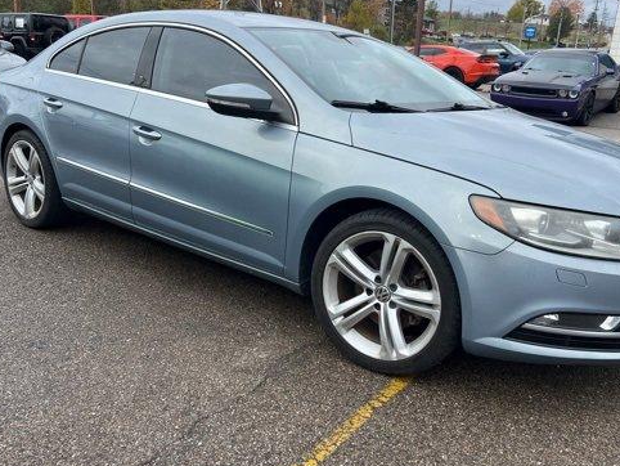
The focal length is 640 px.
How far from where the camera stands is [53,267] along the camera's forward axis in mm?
4052

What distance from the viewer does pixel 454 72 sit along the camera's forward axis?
18901 mm

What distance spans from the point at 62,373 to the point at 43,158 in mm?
2019

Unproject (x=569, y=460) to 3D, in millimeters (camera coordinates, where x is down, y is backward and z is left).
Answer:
(833, -2346, -952)

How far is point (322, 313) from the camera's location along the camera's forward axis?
3002mm

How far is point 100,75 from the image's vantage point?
4002 mm

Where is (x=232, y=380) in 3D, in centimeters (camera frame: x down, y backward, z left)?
(64, -283, 34)

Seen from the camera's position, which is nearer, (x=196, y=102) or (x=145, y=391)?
(x=145, y=391)

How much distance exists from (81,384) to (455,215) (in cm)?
171

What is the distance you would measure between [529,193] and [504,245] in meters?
0.23

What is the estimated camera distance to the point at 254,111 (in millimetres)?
2986

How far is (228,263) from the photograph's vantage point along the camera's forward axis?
11.1 ft

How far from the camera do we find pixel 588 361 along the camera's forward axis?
95.4 inches

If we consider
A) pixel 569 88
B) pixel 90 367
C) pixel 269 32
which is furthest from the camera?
pixel 569 88

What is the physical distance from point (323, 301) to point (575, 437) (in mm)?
1185

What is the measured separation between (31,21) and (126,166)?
713 inches

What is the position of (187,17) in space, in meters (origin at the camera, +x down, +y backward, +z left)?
(-1.24, -3.68, 0.70)

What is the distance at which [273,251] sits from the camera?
3.11 meters

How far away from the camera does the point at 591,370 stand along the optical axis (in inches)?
117

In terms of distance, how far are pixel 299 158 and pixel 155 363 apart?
1.13 metres

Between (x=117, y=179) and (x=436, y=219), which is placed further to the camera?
(x=117, y=179)

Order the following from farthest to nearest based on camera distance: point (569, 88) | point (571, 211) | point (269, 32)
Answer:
point (569, 88) → point (269, 32) → point (571, 211)

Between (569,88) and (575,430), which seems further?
(569,88)
